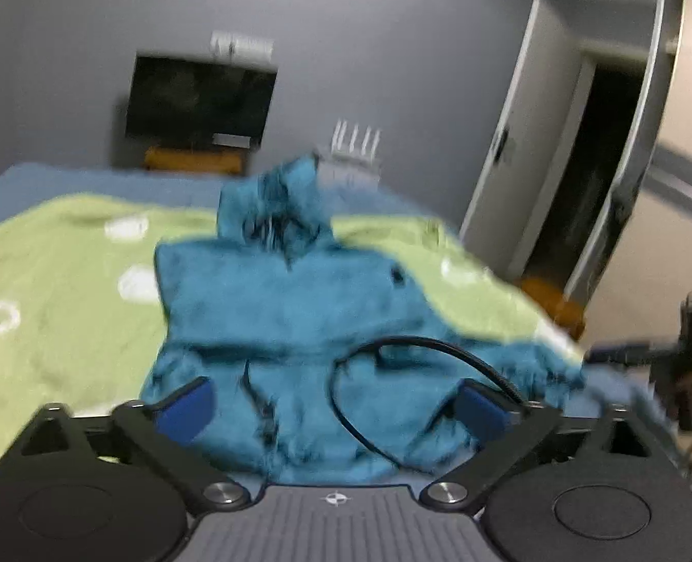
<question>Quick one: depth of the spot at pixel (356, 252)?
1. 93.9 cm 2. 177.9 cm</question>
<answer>1.</answer>
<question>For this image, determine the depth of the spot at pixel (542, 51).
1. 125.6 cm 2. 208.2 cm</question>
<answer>2.</answer>
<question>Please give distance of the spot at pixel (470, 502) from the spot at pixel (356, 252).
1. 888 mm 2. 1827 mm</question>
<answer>1.</answer>
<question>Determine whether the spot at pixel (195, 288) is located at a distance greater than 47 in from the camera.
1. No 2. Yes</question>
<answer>1.</answer>
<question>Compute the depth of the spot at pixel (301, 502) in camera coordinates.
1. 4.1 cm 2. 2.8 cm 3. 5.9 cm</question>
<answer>3.</answer>
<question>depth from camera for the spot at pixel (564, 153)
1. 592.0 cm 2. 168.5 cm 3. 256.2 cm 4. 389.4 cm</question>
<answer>3.</answer>
